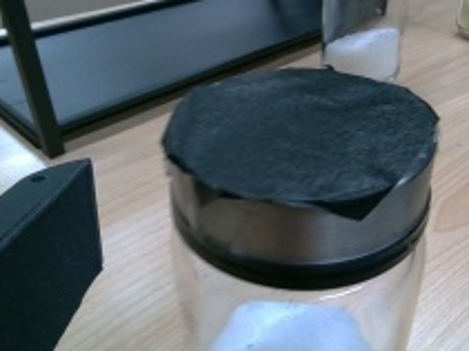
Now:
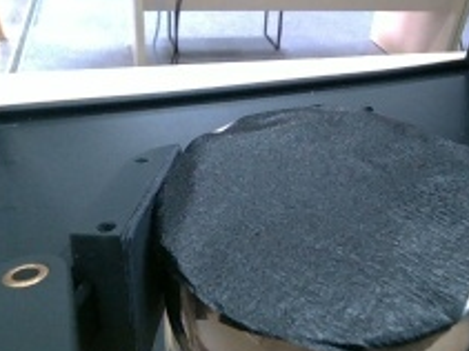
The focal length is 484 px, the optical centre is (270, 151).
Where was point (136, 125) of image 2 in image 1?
[56, 40]
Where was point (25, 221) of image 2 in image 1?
[17, 84]
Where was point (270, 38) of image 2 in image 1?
hidden
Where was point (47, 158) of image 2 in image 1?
[6, 62]
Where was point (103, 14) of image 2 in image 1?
out of view
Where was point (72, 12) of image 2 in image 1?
out of view
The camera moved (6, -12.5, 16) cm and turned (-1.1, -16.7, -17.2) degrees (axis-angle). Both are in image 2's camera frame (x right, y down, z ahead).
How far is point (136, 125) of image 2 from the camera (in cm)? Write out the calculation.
Match in image 1: (56, 40)
Lens distortion: small
With the camera's turn undone = (56, 40) rotated by (1.1, 16.7, 17.2) degrees = (246, 4)
Parallax in y = 4 - 125 = -121 px
Pixels from centre = 4 - 151 = -147 px
Depth = (focal length · move down - pixels from centre · move ahead) / parallax = (484 · (-12.5) - (-147) · 16) / (-121) = (-6050 - (-2352)) / (-121) = -3698 / (-121) = 30.6 cm
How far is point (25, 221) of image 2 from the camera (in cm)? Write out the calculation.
Match in image 1: (17, 84)
Lens distortion: small
With the camera's turn undone = (17, 84) rotated by (1.1, 16.7, 17.2) degrees = (203, 35)
Parallax in y = 35 - 221 = -186 px
Pixels from centre = 35 - 151 = -116 px
Depth = (focal length · move down - pixels from centre · move ahead) / parallax = (484 · (-12.5) - (-116) · 16) / (-186) = (-6050 - (-1856)) / (-186) = -4194 / (-186) = 22.5 cm
